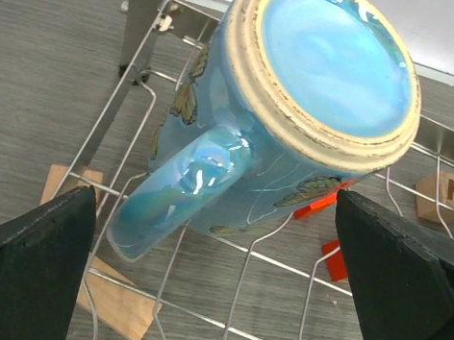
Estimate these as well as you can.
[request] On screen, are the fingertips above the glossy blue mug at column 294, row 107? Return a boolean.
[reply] false
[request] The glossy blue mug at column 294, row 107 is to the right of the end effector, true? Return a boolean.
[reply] true
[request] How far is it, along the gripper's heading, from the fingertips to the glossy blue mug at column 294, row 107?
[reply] 0.006 m
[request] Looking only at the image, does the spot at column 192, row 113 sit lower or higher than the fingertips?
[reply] higher
